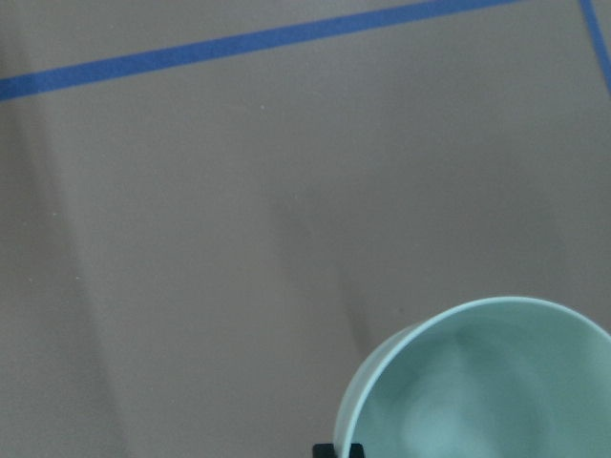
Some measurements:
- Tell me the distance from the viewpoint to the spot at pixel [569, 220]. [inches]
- 10.8 in
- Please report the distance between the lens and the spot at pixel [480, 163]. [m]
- 0.261 m
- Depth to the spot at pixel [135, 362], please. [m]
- 0.204 m
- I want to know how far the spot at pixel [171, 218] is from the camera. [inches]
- 8.4 in
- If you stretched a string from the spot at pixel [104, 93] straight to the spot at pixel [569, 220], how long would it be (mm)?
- 272 mm
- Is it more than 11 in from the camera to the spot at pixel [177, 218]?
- no
